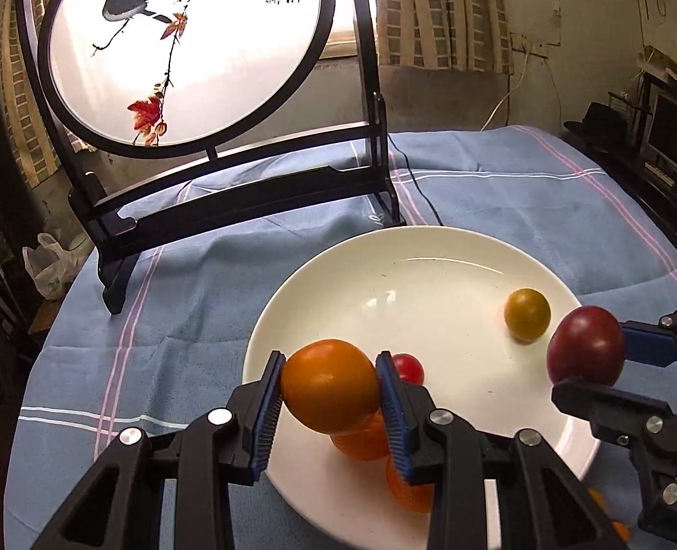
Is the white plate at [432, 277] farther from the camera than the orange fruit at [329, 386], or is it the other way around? white plate
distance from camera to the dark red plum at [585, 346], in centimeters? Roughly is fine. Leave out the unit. 8
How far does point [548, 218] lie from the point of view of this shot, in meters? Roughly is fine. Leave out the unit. 0.31
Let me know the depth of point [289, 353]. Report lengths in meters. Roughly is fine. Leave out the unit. 0.21
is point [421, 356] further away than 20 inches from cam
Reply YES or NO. NO.
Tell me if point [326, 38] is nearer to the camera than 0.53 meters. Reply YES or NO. YES.
